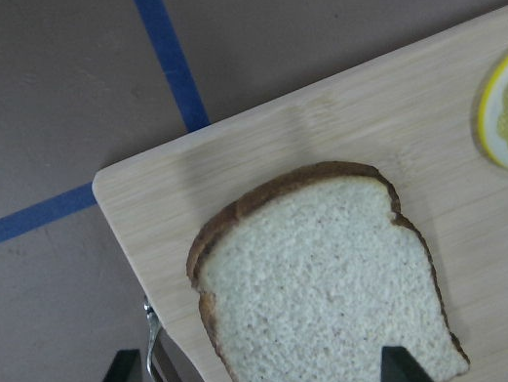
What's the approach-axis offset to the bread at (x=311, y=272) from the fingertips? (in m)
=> about 0.036 m
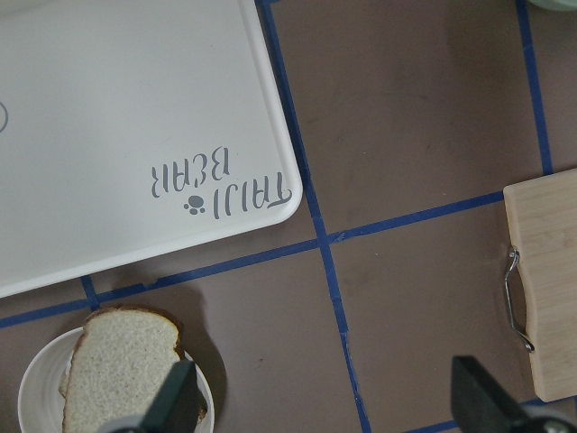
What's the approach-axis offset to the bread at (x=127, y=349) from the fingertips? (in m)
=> about 0.229 m
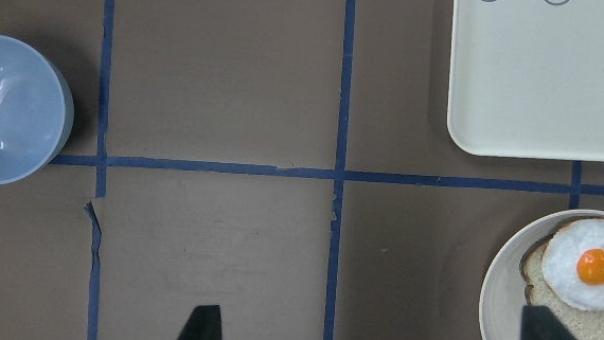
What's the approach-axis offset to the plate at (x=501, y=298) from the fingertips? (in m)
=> about 0.324 m
